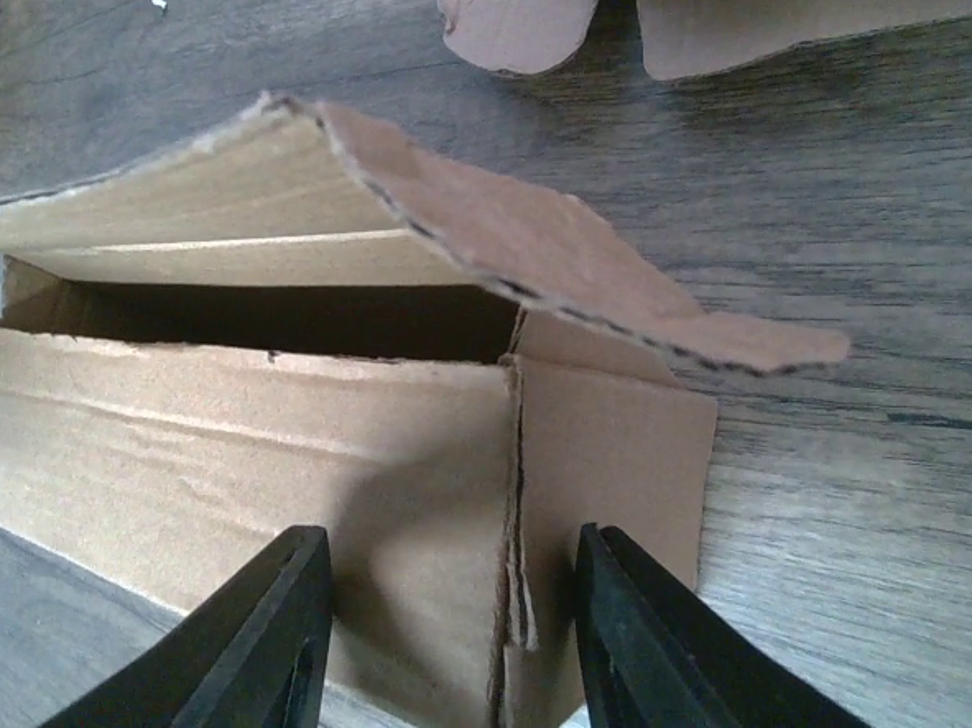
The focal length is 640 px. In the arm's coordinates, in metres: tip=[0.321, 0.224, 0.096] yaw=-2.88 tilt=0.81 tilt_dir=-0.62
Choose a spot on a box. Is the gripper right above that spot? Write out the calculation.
Box: pixel (155, 439)
Going straight down, the gripper lands at: (453, 565)
Error right in the image ≈ -0.063 m
Error up in the image ≈ 0.017 m
Image right, in the arm's axes = (cos(yaw), sin(yaw)) = (cos(-2.88), sin(-2.88)) = (-0.966, -0.259)
Image up, in the arm's axes = (-sin(yaw), cos(yaw)) = (0.259, -0.966)
Move = error right * image right + error up * image up = -0.063 * (-0.966, -0.259) + 0.017 * (0.259, -0.966) = (0.065, 0.000) m
Target = tip + move = (0.321, 0.224) + (0.065, 0.000) = (0.386, 0.224) m
Length of the move = sqrt(0.065^2 + 0.000^2) = 0.065 m
Lined up (within 0.02 m)? 0.065 >= 0.02, so no
